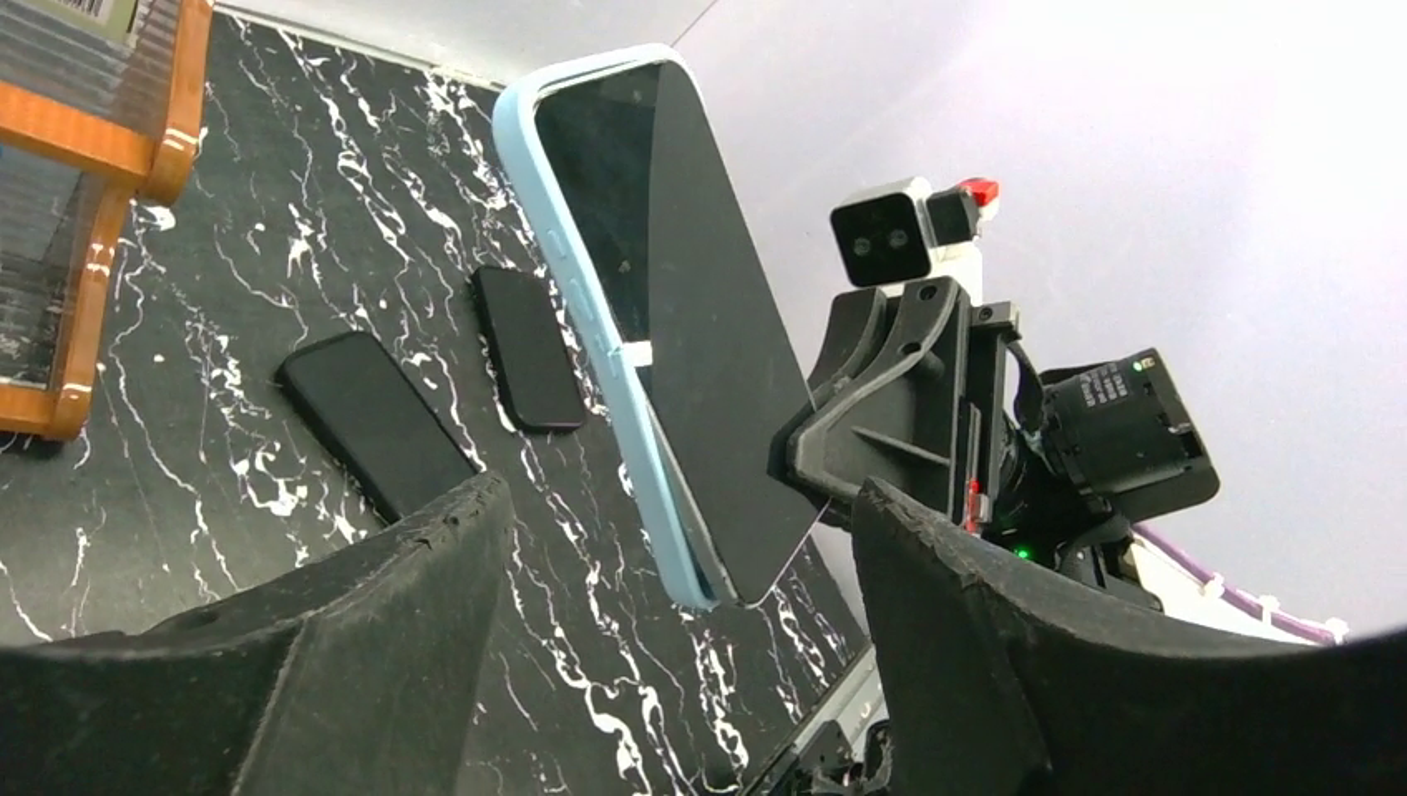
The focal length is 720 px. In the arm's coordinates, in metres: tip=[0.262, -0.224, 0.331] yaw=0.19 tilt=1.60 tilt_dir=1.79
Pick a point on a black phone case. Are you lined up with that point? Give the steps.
Black phone case: pixel (354, 397)
Where the gripper would land, going straight down: (163, 780)
Offset right in the image ≈ 0.006 m
Offset up in the image ≈ 0.223 m
Image right, in the arm's axes = (cos(yaw), sin(yaw)) = (cos(0.19), sin(0.19)) = (0.982, 0.189)
Image up, in the arm's axes = (-sin(yaw), cos(yaw)) = (-0.189, 0.982)
Move = offset right * image right + offset up * image up = 0.006 * (0.982, 0.189) + 0.223 * (-0.189, 0.982) = (-0.036, 0.220) m
Target = tip + move = (0.262, -0.224) + (-0.036, 0.220) = (0.226, -0.004) m
Distance to move = sqrt((-0.036)^2 + 0.220^2) = 0.223 m
Lined up (within 0.02 m)? 0.223 >= 0.02, so no
